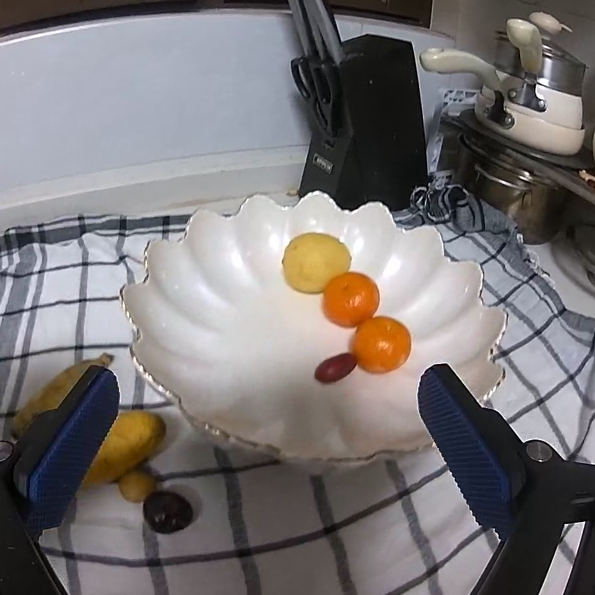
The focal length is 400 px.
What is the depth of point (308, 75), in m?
0.419
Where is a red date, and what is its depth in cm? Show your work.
Position in the image: (334, 368)
Opposite edges: (315, 378), (355, 358)
Size in the image = √((355 − 315)² + (378 − 358)²) = 45 px
True size ≈ 3.3 cm
Distance = focal length × true size / size in the image = 400 × 3.3 / 45 = 29.3 cm
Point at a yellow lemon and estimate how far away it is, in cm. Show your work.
Position in the image: (315, 263)
Opposite edges: (286, 283), (337, 240)
Size in the image = √((337 − 286)² + (283 − 240)²) = 67 px
True size ≈ 6.1 cm
Distance = focal length × true size / size in the image = 400 × 6.1 / 67 = 36.4 cm
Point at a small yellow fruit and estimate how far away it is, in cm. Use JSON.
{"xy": [136, 485], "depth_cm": 20.0}
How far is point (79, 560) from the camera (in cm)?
16.5
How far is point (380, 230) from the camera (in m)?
0.383
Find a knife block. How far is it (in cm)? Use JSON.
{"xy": [365, 124], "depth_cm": 42.2}
